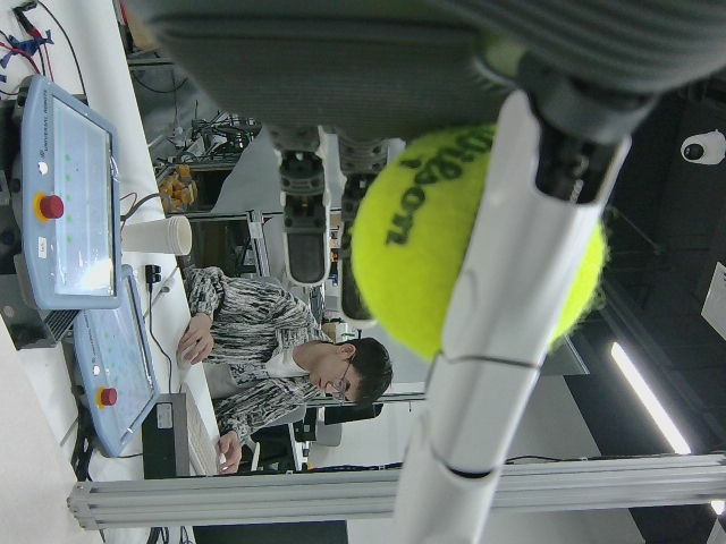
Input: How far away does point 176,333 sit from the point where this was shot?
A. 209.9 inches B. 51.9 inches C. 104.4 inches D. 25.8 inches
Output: B
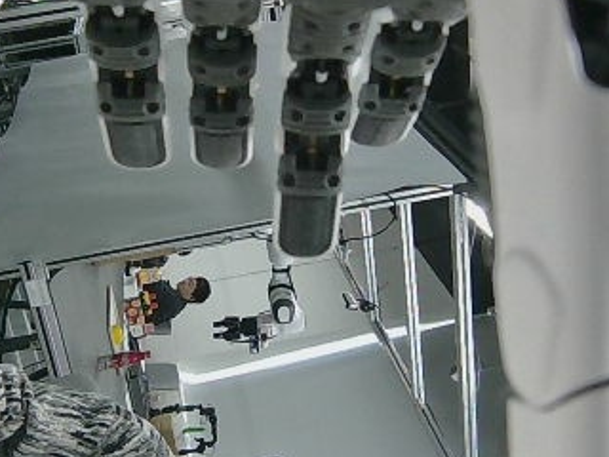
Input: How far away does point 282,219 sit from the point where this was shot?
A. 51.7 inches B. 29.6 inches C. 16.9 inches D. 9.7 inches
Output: D
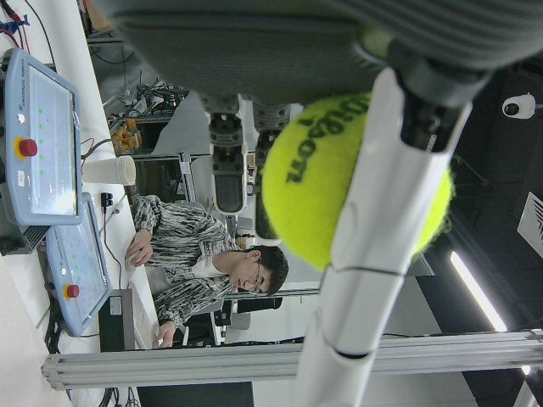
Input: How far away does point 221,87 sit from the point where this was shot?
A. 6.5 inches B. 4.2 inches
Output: B
